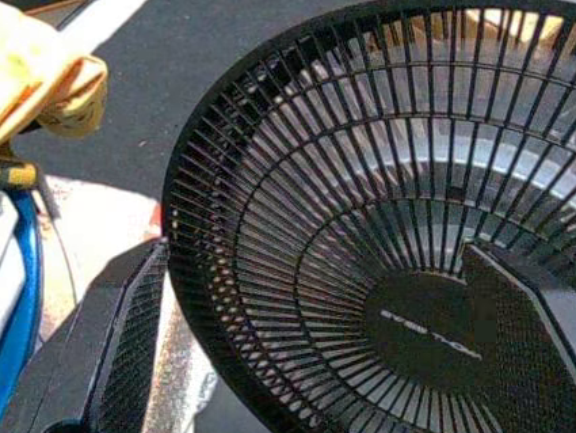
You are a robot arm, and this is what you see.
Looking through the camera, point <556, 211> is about 229 mm away.
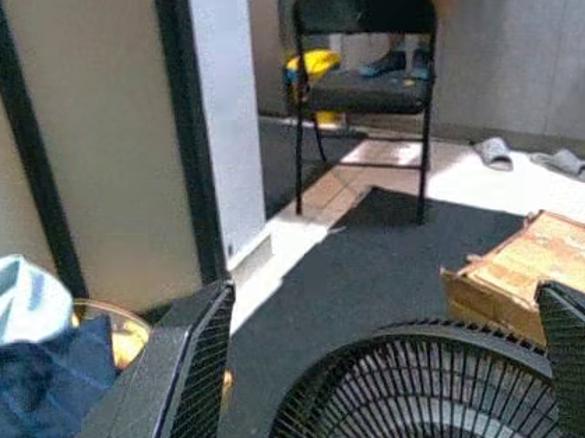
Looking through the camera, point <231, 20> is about 1222 mm away.
